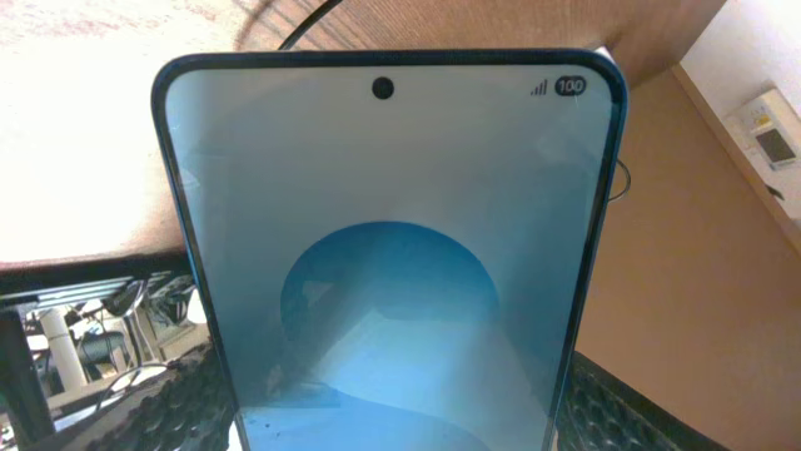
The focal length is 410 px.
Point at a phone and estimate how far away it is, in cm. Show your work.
Pixel: (391, 176)
Opposite edges: (188, 250), (595, 250)
Span in the image = 595 - 188 = 407 px
Real span ≈ 7.4 cm
Depth = focal length * real span / span in the image = 410 * 7.4 / 407 = 7.5 cm
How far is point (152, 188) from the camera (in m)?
0.324
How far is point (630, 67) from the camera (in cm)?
67.2
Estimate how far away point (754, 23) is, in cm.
56.1
